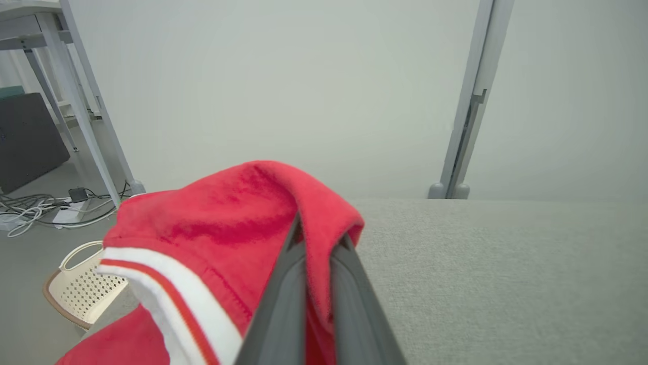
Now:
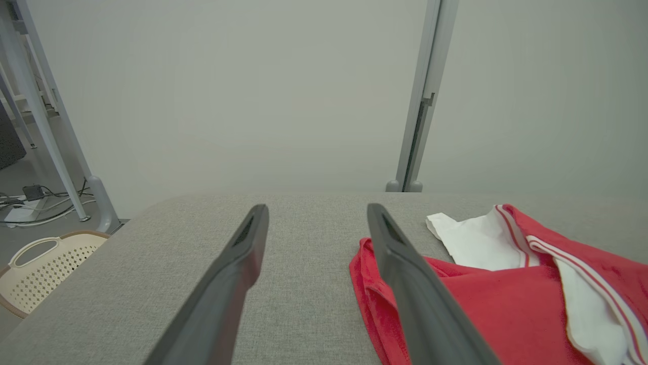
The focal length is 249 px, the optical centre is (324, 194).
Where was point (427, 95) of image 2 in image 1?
[478, 92]
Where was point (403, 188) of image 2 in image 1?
[447, 192]
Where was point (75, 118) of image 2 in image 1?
[118, 124]
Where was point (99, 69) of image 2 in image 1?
[140, 75]
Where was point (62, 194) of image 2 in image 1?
[104, 196]
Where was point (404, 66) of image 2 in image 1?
[453, 61]
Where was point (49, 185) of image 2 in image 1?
[92, 188]
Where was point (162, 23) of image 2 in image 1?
[202, 26]
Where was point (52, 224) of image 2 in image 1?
[96, 226]
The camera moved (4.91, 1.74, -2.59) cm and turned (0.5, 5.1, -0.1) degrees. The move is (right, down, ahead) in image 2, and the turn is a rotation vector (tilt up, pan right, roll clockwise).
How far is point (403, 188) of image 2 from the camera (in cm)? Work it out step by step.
Match in image 1: (447, 192)
Lens distortion: small
Without the rotation = (447, 192) rotated by (-0.5, -5.1, 0.1) degrees = (421, 194)
Parallax in x = 421 - 403 = 18 px
Pixels from centre = 421 - 324 = 97 px
Depth = (focal length × move right - pixels from centre × move ahead) / parallax = (249 × 4.91 - 97 × (-2.59)) / 18 = (1222.59 - (-251.23)) / 18 = 1473.82 / 18 = 81.9 cm
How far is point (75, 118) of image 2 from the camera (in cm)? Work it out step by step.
Match in image 1: (118, 124)
Lens distortion: too large to triangulate
Depth ≈ 68.0 cm
